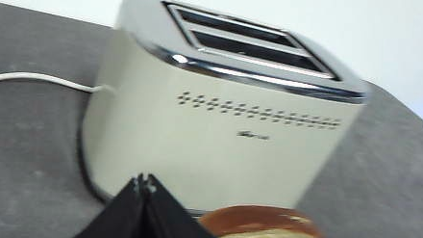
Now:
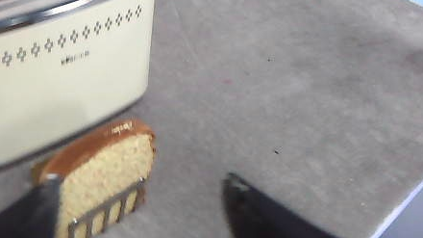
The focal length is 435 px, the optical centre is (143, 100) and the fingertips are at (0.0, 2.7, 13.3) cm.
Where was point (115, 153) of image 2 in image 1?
out of view
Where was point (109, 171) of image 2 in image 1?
out of view
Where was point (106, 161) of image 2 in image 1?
out of view
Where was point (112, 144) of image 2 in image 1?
[284, 231]
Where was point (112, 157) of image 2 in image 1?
out of view
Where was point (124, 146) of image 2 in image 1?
out of view
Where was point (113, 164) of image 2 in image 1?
out of view
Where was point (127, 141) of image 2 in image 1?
[298, 237]
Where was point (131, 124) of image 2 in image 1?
[310, 222]
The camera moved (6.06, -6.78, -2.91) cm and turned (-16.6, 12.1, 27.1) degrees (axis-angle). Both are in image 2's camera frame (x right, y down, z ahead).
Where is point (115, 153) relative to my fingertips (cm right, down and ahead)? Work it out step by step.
Match in image 1: out of view, so can't triangulate
Estimated depth: about 34.0 cm
Right of the camera = (x - centre x) * depth / focal length = (115 - 143) * 34.0 / 435 = -2.2 cm
Down from the camera = (y - centre y) * depth / focal length = (153 - 100) * 34.0 / 435 = 4.1 cm
Offset = (right, down, depth) - fingertips = (-2.2, 4.1, 34.0) - (0.0, 2.7, 13.3) = (-2.2, 1.4, 20.7) cm
Would the fingertips close on that exact spot? no
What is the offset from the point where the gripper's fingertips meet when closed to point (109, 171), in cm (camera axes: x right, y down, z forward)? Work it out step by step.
Match in image 1: out of view, so can't triangulate
Estimated depth: about 35.0 cm
Right of the camera = (x - centre x) * depth / focal length = (109 - 143) * 35.0 / 435 = -2.7 cm
Down from the camera = (y - centre y) * depth / focal length = (171 - 100) * 35.0 / 435 = 5.7 cm
Offset = (right, down, depth) - fingertips = (-2.7, 5.7, 35.0) - (0.0, 2.7, 13.3) = (-2.7, 3.0, 21.7) cm
Would the fingertips close on that exact spot? no
